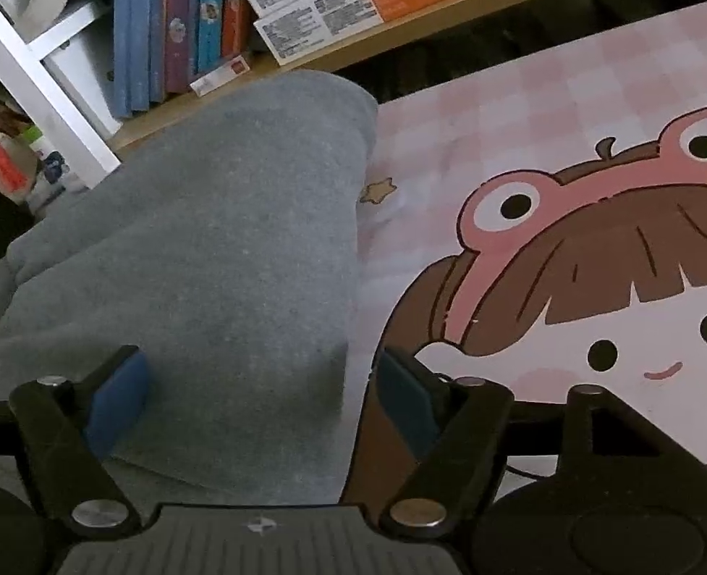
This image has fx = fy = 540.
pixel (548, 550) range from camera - 2.1 inches.
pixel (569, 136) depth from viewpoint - 8.9 inches.
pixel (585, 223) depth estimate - 7.5 inches.
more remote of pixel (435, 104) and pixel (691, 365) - Pixel (435, 104).
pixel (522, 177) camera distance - 8.9 inches.
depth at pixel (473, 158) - 10.0 inches.
